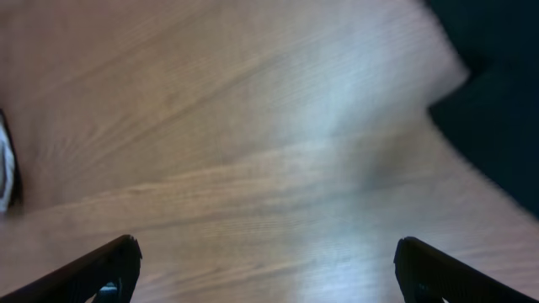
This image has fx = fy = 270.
- how far away is the black fabric at [485, 117] from the camera in this shot
- 26 cm
- How far should the hand move laterally to line up with the black fabric at [485, 117]?
- Right: 21 cm
